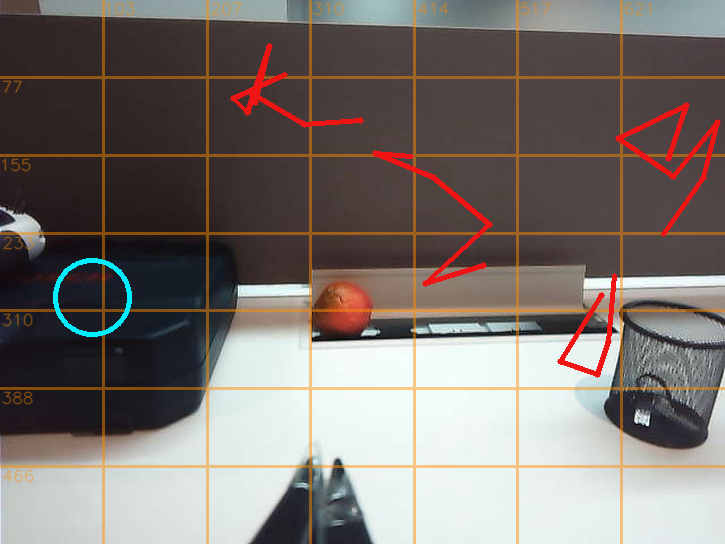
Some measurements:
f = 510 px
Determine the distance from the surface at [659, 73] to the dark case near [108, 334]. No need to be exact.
~68 cm

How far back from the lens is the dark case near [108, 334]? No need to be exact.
~41 cm

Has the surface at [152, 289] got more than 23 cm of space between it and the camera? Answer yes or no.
yes

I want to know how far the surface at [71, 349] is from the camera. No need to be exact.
~40 cm

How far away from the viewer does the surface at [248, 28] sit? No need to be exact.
~58 cm

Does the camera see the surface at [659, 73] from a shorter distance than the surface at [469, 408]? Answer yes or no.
no

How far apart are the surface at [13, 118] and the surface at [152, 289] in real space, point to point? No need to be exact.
~29 cm

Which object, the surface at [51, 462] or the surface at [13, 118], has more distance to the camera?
the surface at [13, 118]

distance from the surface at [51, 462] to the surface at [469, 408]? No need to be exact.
~35 cm

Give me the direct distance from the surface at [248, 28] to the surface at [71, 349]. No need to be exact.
~39 cm

